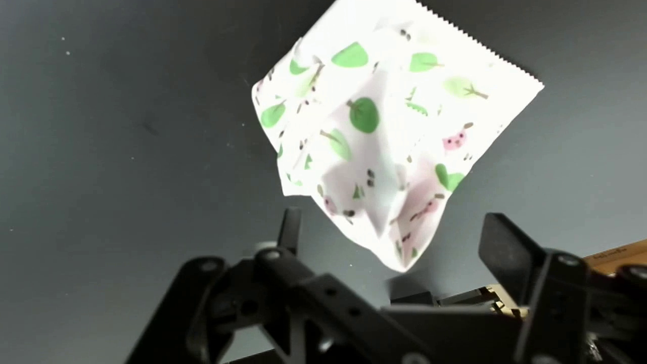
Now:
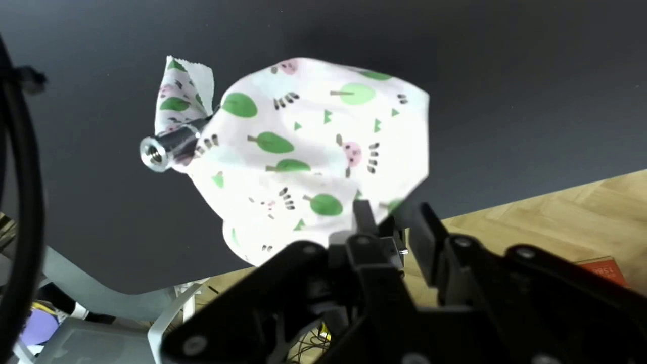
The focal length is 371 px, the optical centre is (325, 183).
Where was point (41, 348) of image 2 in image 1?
out of view
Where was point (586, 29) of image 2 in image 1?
out of view
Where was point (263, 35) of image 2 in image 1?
[219, 155]
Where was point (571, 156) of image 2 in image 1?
out of view
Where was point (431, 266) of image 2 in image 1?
on the gripper
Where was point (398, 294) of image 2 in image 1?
on the gripper
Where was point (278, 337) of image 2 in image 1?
on the gripper
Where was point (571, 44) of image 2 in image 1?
out of view
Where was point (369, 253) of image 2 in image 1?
on the gripper
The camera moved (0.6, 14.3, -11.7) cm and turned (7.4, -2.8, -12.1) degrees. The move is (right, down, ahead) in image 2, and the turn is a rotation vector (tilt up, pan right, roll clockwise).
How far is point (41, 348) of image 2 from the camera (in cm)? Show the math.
Same point in image 1: out of view, so can't triangulate
Depth ≈ 144.9 cm
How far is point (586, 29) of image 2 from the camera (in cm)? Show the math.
Same point in image 1: out of view, so can't triangulate
Depth ≈ 31.7 cm
